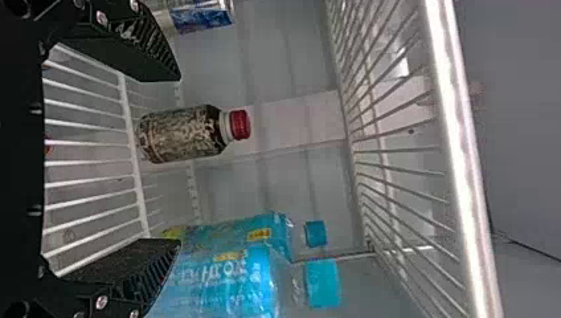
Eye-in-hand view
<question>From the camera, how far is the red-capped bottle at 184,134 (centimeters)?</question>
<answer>33.2 centimeters.</answer>
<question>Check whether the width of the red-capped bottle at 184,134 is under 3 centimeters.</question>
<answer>No.</answer>
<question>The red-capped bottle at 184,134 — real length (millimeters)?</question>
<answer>130 millimeters.</answer>
